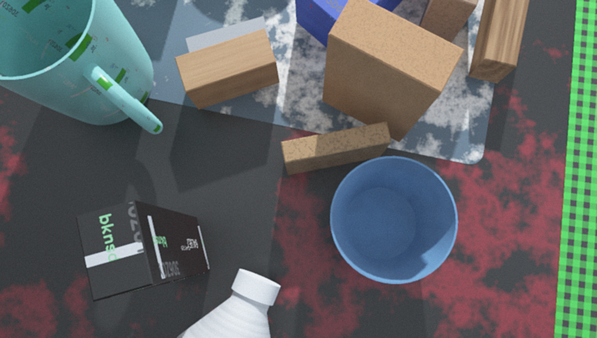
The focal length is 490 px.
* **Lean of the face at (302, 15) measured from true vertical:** 0°
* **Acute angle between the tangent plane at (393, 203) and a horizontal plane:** 0°
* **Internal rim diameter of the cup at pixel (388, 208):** 77 millimetres
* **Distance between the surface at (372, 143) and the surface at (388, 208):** 64 millimetres
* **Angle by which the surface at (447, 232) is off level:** 80°
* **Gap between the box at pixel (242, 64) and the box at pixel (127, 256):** 85 millimetres
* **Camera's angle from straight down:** 9°
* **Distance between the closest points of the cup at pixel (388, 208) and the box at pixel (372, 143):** 11 millimetres
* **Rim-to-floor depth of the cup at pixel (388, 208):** 57 millimetres
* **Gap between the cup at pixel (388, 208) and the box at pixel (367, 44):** 25 millimetres
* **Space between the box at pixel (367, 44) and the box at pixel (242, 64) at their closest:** 37 millimetres
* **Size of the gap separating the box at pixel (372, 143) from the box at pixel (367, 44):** 6 millimetres
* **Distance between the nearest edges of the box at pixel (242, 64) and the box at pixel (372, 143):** 58 millimetres
